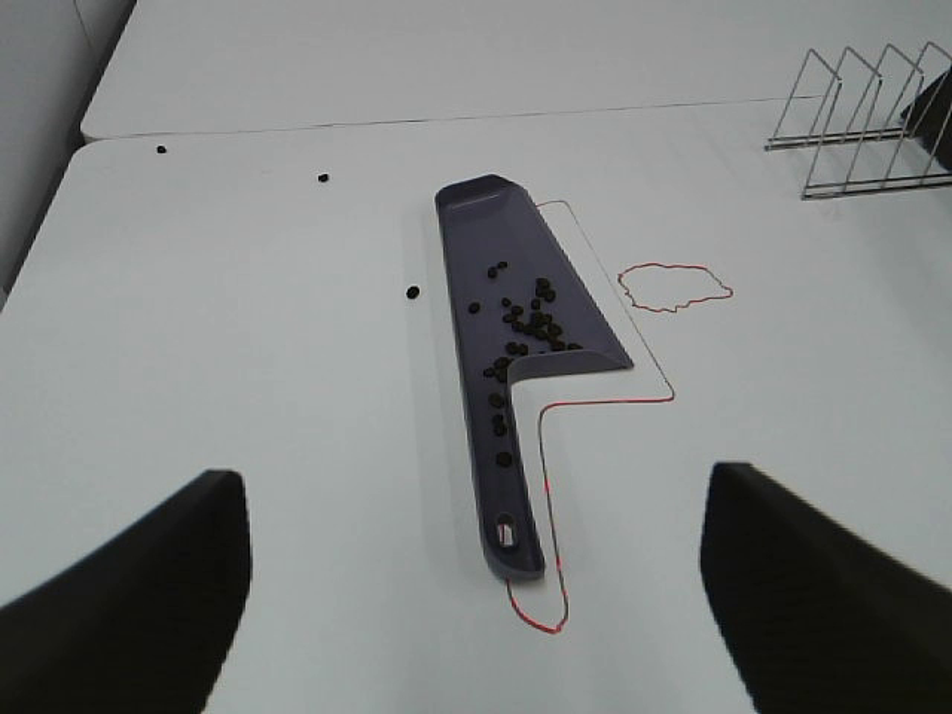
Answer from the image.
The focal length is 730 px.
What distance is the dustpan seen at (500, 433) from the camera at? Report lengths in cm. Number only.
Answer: 43.2
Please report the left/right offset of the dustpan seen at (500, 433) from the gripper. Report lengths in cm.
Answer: 2.0 right
